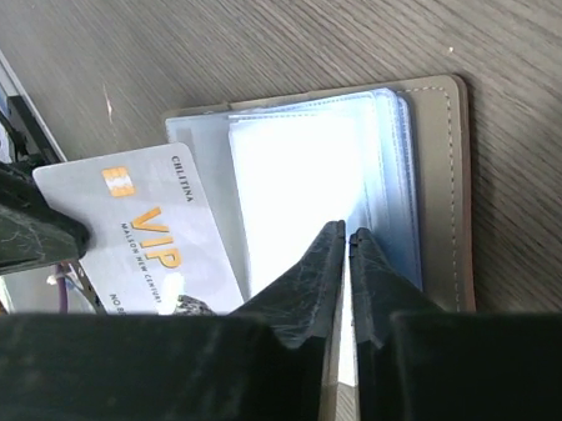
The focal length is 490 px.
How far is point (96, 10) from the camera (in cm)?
27.1
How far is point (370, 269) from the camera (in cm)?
10.4
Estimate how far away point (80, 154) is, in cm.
35.3
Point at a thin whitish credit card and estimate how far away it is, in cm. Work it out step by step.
Position in the image: (157, 250)
Edges: (81, 258), (210, 212)
Apparent size = sqrt((210 - 81)^2 + (258 - 212)^2) = 137 px
Real size ≈ 5.0 cm
Depth = focal length * real size / apparent size = 490 * 5.0 / 137 = 17.9 cm
